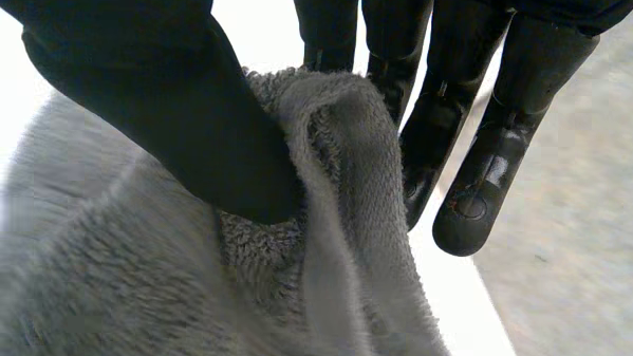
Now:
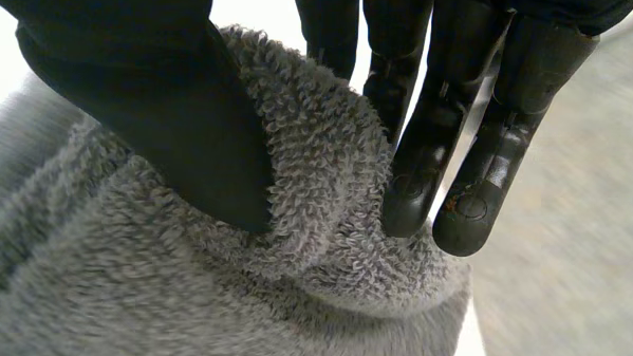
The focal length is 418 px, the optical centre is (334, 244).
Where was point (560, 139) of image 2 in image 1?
[556, 134]
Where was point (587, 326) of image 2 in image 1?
[621, 318]
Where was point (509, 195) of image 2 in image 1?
[511, 195]
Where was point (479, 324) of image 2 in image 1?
[506, 332]
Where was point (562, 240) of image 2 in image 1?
[578, 233]
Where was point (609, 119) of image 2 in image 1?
[602, 106]
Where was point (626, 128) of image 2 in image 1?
[621, 112]
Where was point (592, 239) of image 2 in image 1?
[609, 227]
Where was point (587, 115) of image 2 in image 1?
[578, 106]
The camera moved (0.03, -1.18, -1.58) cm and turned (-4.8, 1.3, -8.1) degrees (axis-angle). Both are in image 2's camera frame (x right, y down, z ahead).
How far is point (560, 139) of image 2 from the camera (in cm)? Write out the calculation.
In image 1: (556, 134)
Lens distortion: small
Without the rotation = (556, 134) rotated by (4.8, -1.3, 8.1) degrees = (565, 130)
Shift in y = 130 - 139 = -9 px, too small to triangulate
Depth by eye ≈ 72.9 cm
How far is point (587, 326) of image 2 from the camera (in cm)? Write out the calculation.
In image 1: (621, 318)
Lens distortion: small
Without the rotation = (621, 318) rotated by (4.8, -1.3, 8.1) degrees = (593, 319)
Shift in y = 319 - 326 = -7 px, too small to triangulate
Depth by eye ≈ 59.8 cm
